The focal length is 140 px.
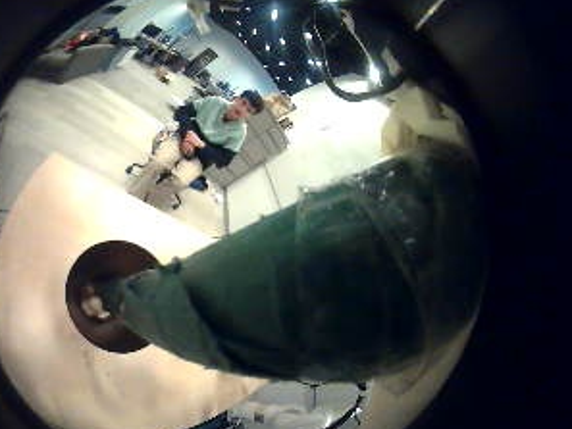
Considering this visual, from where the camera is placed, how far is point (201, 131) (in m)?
0.927

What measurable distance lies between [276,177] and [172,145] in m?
1.474

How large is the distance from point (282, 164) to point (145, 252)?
2269mm

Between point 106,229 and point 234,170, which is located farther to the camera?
point 234,170

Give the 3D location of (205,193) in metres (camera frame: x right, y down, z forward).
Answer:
(-1.164, -0.353, 1.913)

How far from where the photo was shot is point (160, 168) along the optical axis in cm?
69.9

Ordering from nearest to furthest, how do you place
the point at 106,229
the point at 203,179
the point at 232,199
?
the point at 106,229, the point at 203,179, the point at 232,199

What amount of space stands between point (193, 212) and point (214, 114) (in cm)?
113.6

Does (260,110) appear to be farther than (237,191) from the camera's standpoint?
No

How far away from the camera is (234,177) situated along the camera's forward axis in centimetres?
240.4

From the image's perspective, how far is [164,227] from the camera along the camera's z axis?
1.165ft

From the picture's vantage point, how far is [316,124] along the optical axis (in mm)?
2303

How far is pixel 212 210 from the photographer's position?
191.1 centimetres

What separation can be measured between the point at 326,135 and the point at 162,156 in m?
2.199

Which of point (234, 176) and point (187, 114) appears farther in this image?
point (234, 176)

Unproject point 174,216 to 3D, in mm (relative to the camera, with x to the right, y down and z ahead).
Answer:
(-1112, -12, 1167)

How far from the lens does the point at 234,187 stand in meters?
2.378

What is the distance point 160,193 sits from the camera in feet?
2.572

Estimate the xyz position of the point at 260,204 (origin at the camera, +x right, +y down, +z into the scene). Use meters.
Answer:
(-0.328, -0.134, 1.964)

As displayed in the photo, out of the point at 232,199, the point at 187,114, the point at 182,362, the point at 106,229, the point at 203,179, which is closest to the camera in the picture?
the point at 106,229

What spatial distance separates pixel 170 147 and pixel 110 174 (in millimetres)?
672

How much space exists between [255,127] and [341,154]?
1198mm

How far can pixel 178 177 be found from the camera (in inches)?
30.23
